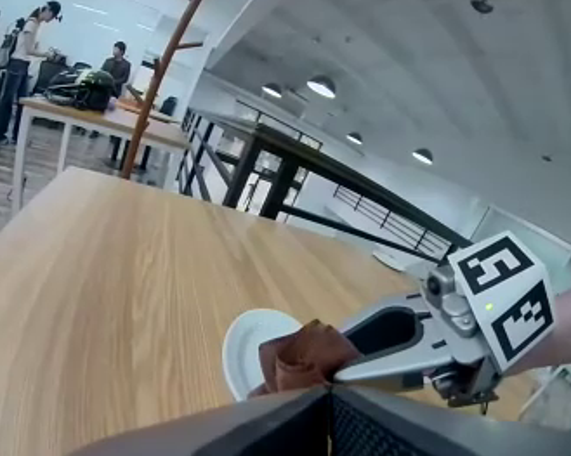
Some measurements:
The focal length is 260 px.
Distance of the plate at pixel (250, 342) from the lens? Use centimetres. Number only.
28.9
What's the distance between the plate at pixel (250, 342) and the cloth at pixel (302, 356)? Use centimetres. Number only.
12.4
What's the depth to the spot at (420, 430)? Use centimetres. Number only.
5.6
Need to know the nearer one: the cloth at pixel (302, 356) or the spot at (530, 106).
cloth at pixel (302, 356)
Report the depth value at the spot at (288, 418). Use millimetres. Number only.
75
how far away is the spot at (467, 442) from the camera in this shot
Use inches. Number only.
1.8
